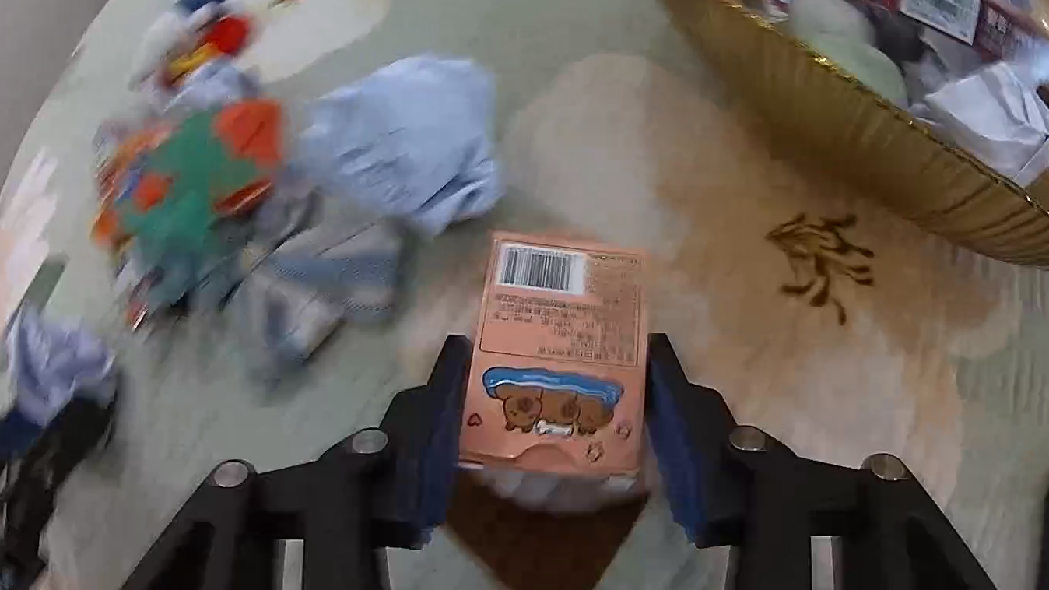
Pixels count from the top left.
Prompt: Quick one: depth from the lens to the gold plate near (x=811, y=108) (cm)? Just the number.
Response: 9.3

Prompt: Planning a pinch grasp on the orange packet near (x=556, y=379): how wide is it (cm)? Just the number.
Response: 4.0

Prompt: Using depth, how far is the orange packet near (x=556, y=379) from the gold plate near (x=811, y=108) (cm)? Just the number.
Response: 8.3

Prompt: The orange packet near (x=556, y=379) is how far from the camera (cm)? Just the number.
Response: 10.4

